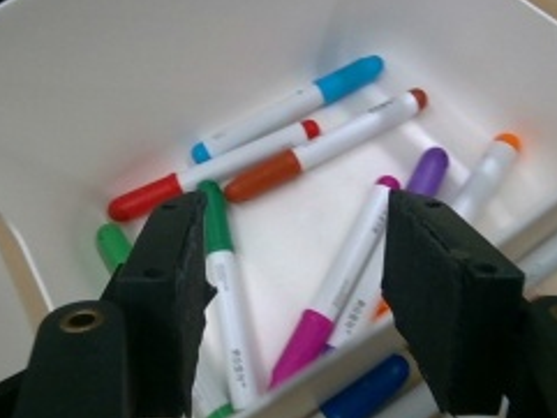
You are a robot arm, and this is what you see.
The z-distance from the camera to the bin near 52,91 is 9in.
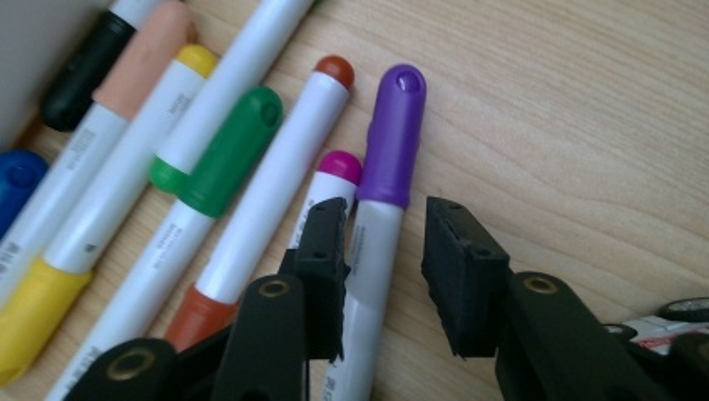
The z-distance from the camera to the purple-capped marker near 390,142 is 5in.
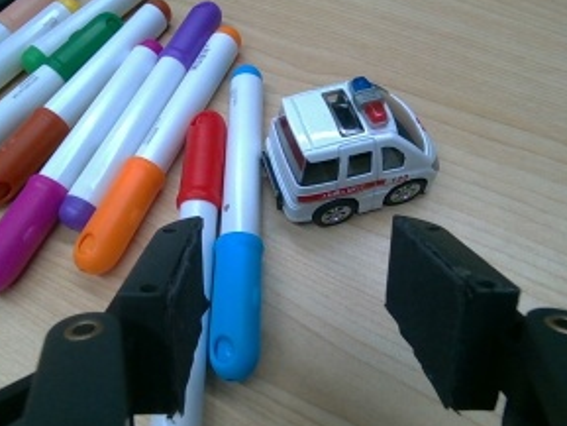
The z-distance from the camera to the markers near 89,130 is 7in.
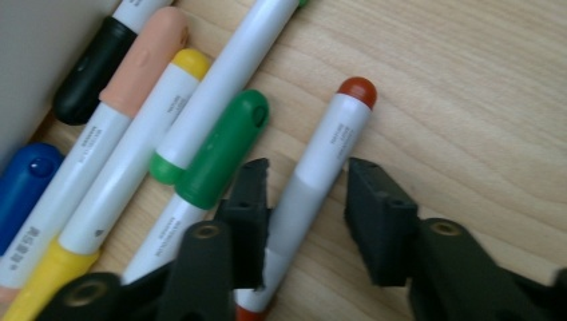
The z-distance from the camera to the red-capped marker near 321,161 is 4in.
